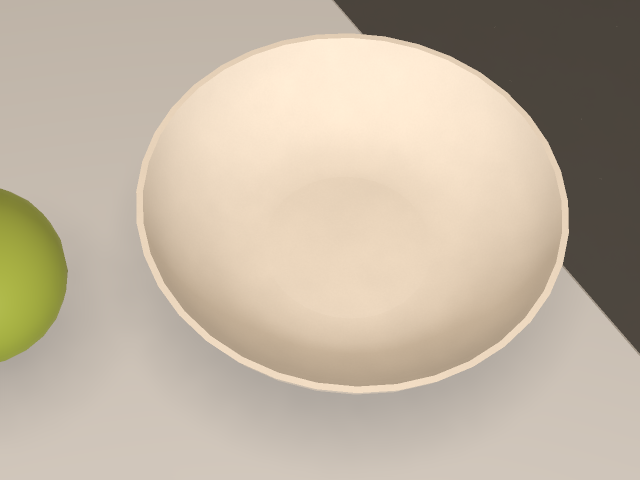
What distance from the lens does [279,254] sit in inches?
23.80

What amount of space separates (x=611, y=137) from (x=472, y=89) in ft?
3.978

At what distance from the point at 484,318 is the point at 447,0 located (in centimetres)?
139.9

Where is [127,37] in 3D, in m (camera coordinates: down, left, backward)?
(-0.108, 0.103, -0.679)

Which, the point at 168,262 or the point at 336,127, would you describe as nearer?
the point at 168,262

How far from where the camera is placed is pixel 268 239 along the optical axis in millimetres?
609

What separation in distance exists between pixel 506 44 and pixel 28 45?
1.283m

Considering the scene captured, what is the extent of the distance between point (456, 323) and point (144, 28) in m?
0.241

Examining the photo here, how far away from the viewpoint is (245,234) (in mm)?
609

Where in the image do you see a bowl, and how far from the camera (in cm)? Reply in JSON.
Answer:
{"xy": [352, 213], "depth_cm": 61.9}

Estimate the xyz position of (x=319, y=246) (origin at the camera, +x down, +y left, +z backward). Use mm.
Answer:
(3, 0, -608)

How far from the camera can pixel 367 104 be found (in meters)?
0.638

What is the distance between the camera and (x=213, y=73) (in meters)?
0.610

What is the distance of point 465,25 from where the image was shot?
74.22 inches

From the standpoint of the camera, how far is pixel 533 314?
0.545 meters

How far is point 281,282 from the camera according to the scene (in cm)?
59.6

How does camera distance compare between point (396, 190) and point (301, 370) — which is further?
point (396, 190)

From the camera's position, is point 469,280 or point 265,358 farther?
point 469,280
